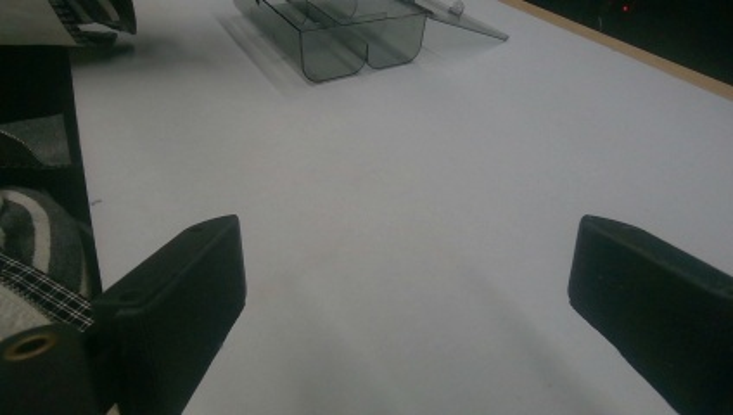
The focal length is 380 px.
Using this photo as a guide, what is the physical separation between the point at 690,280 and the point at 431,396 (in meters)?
0.106

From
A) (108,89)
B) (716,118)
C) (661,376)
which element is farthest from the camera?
(716,118)

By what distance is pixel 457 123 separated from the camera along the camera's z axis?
0.289m

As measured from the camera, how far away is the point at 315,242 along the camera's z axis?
0.197 m

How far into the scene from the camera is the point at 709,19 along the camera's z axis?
1.328 meters

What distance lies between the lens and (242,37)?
374 mm

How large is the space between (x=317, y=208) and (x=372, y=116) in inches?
4.15

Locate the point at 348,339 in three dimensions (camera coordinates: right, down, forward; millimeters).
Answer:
(-8, 57, 161)

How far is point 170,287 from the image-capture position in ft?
0.205

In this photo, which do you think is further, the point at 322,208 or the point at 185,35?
the point at 185,35

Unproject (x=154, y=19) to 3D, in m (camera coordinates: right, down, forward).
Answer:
(-0.221, -0.196, 0.390)

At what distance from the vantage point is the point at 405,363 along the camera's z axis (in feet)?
0.509

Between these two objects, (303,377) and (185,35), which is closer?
(303,377)

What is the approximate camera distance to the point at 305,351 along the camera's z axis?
0.511 ft

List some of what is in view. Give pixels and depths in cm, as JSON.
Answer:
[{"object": "box", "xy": [355, 40], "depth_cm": 31.1}]

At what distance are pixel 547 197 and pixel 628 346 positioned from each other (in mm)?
170

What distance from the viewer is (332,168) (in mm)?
241
